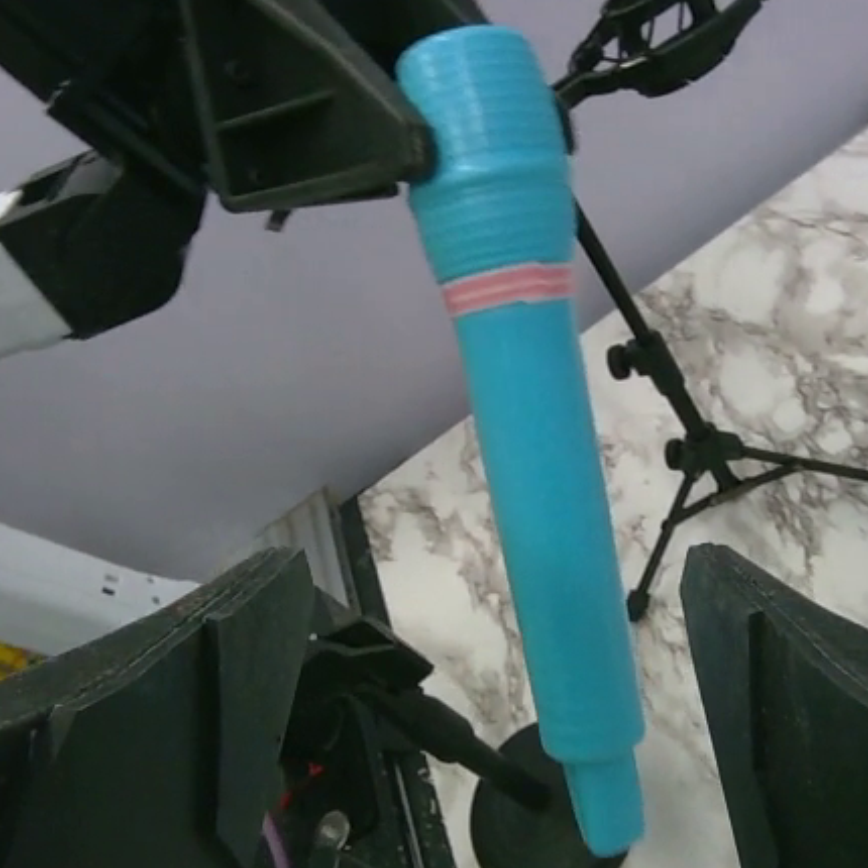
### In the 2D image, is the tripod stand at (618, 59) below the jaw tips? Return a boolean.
false

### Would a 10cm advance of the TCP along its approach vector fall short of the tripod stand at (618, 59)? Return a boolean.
true

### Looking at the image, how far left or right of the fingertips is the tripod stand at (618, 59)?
right 5cm

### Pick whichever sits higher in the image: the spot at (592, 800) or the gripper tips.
the gripper tips

